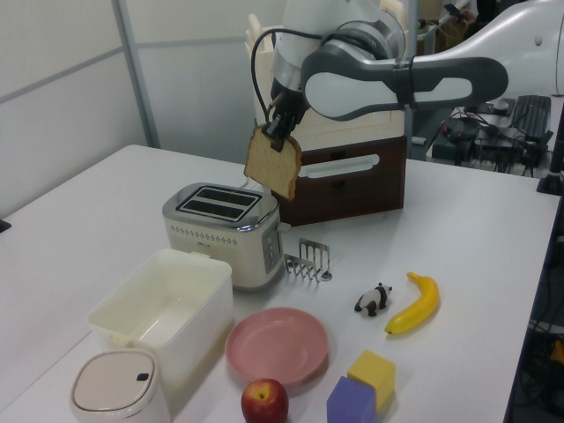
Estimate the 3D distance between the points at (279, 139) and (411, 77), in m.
0.347
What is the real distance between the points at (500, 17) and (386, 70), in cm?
14.2
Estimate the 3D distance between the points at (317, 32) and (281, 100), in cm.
15.4
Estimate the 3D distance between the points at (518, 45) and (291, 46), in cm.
31.9
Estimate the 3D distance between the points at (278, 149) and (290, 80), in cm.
19.7
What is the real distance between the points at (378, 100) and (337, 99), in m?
0.053
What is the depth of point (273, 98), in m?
0.893
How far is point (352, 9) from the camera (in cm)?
72.3
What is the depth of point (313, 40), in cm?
76.1
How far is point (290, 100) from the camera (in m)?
0.868
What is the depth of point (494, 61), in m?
0.604
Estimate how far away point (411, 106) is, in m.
0.671
